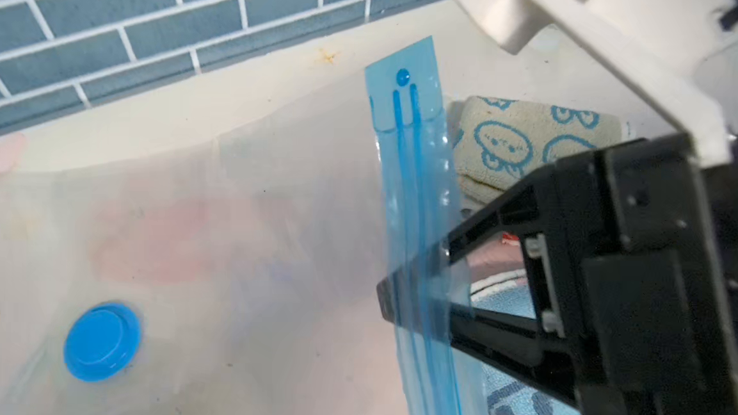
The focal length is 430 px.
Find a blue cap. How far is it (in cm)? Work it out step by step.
Position in the image: (105, 333)
Edges: (78, 319), (124, 366)
Apparent size = sqrt((124 - 78)^2 + (366 - 319)^2) = 66 px
True size ≈ 4.4 cm
Depth = focal length * true size / apparent size = 430 * 4.4 / 66 = 28.7 cm
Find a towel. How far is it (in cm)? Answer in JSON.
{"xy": [510, 136], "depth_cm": 34.7}
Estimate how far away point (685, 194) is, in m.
0.082
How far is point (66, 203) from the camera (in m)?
0.366
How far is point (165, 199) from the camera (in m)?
0.364
